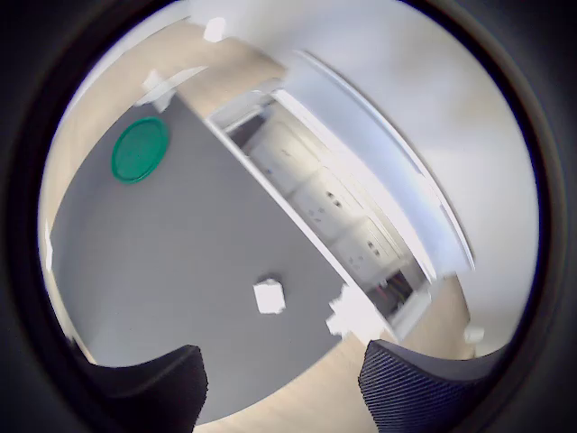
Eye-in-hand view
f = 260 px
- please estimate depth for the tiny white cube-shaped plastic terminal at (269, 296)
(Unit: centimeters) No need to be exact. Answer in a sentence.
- It's roughly 22 cm from the lens.
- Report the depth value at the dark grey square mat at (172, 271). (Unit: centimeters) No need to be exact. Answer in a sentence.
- It's about 21 cm away.
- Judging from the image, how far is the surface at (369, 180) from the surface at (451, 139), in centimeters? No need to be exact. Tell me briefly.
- roughly 13 cm
